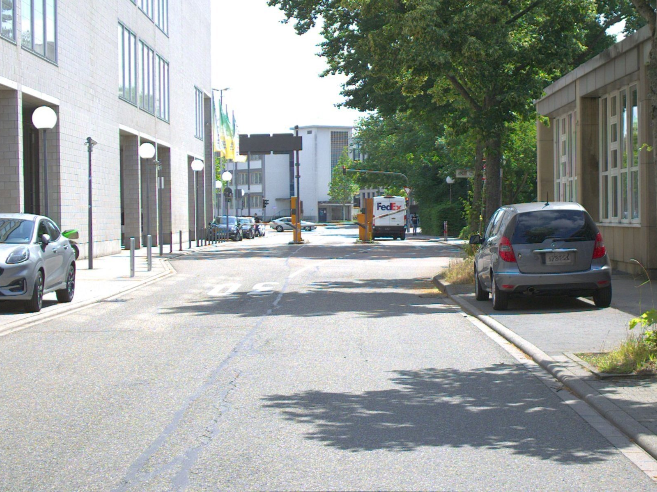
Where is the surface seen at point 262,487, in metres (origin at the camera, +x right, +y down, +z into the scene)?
(-0.37, 1.34, 7.87)

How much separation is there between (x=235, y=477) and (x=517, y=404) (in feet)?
12.2

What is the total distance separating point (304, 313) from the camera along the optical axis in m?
21.1

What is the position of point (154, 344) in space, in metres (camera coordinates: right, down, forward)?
(-2.02, 1.14, 16.34)

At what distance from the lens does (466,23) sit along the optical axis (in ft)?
81.5

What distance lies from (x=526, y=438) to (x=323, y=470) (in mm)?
1793

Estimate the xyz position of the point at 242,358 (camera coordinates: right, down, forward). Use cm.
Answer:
(-90, 118, 1481)

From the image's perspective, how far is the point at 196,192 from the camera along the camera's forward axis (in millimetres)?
74616

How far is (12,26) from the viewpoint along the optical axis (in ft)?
117

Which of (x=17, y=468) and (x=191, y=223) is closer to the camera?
(x=17, y=468)

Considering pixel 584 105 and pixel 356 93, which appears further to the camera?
pixel 356 93

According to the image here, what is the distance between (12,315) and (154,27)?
1586 inches

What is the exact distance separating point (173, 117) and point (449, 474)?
193 ft

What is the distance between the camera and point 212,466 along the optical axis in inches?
332

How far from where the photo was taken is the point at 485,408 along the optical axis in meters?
11.0

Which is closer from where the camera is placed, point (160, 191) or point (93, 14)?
point (93, 14)

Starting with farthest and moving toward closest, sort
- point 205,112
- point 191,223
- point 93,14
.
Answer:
1. point 205,112
2. point 191,223
3. point 93,14

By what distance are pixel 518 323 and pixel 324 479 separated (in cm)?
1070

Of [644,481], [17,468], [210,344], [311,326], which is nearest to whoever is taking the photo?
[644,481]

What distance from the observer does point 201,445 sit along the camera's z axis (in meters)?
9.16

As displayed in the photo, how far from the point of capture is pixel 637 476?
817 cm

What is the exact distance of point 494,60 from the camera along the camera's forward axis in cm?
2508

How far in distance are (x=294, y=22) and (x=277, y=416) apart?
165 ft
